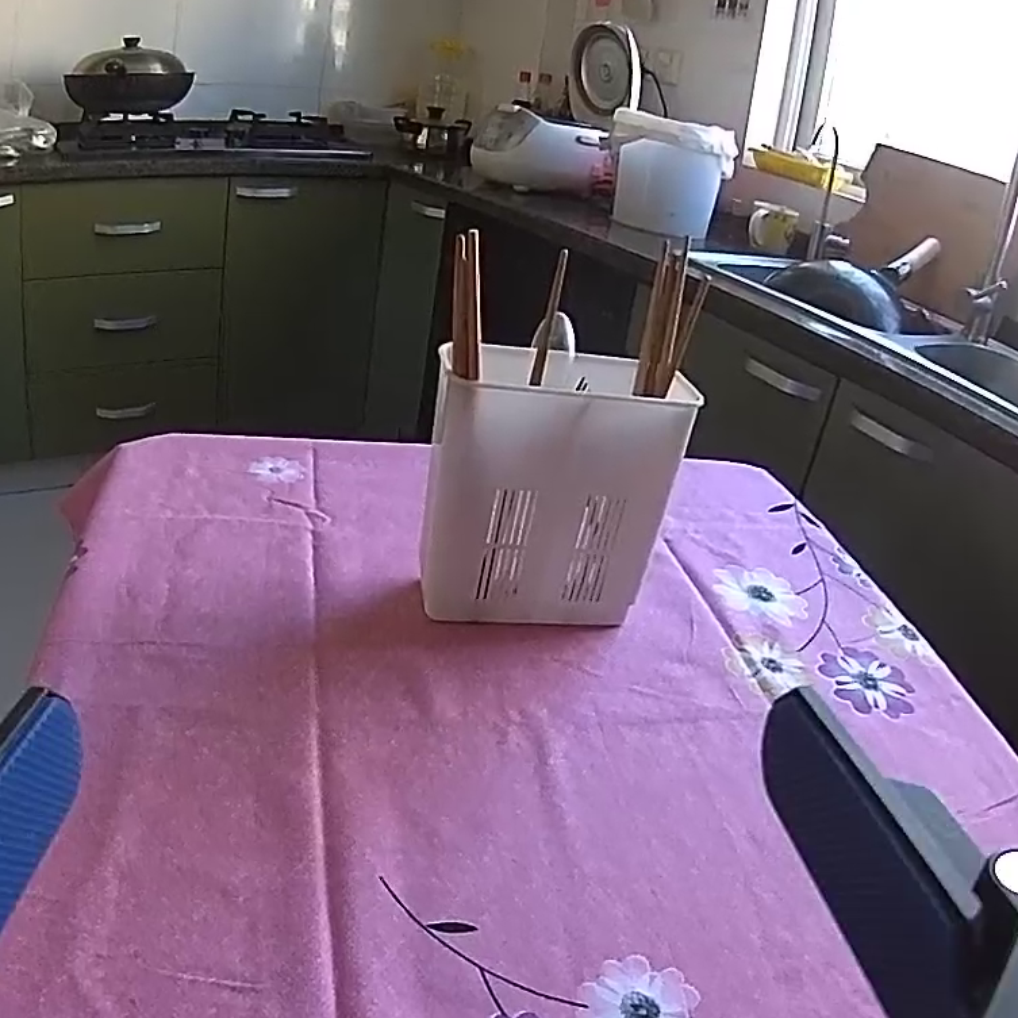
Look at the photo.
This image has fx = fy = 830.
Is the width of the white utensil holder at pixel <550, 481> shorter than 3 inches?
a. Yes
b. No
b.
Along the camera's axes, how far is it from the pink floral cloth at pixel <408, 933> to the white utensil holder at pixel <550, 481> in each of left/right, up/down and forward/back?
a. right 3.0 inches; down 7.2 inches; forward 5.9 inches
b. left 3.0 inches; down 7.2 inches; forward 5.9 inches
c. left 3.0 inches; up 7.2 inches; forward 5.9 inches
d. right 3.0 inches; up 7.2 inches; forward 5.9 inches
d.
